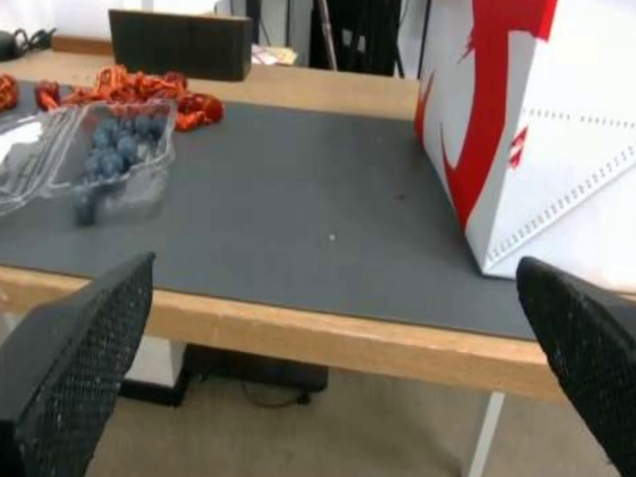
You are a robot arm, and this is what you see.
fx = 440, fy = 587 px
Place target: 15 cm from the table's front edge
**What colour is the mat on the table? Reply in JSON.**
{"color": "dark grey"}

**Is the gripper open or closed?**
Open

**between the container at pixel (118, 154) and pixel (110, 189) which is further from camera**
the container at pixel (118, 154)

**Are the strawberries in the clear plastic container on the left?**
No, the clear plastic container holds blueberries, not strawberries.

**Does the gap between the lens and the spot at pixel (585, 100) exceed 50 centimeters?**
no

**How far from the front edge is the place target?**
15 cm

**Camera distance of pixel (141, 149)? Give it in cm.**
46.0 centimeters

